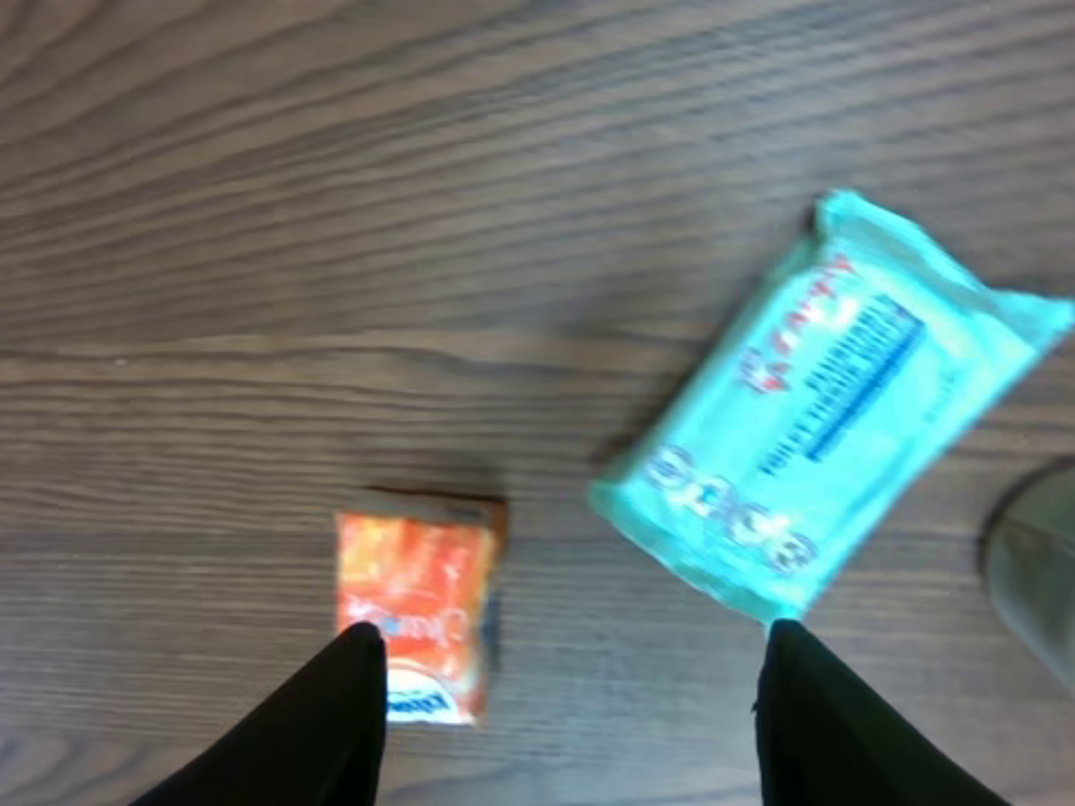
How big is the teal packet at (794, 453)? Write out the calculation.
Real span ~ 12.3 cm
Opposite edges: (692, 582), (951, 258)
Span in the image = sqrt((951 - 692)**2 + (582 - 258)**2) = 415 px
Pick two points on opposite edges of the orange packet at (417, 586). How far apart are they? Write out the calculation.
Real span ~ 7.6 cm
Opposite edges: (412, 722), (421, 496)
Span in the image = sqrt((421 - 412)**2 + (722 - 496)**2) = 226 px
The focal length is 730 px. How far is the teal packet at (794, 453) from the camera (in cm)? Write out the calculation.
Distance from the camera = focal length * real span / span in the image = 730 * 12.3 / 415 = 21.6 cm
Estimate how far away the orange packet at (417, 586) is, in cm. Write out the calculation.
Distance from the camera = focal length * real span / span in the image = 730 * 7.6 / 226 = 24.5 cm
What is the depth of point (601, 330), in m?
0.238
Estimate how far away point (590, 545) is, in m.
0.253
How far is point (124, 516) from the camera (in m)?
0.276
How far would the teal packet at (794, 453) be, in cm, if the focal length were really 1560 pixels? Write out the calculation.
Distance from the camera = focal length * real span / span in the image = 1560 * 12.3 / 415 = 46.2 cm
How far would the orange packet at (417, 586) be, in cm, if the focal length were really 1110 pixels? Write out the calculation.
Distance from the camera = focal length * real span / span in the image = 1110 * 7.6 / 226 = 37.3 cm
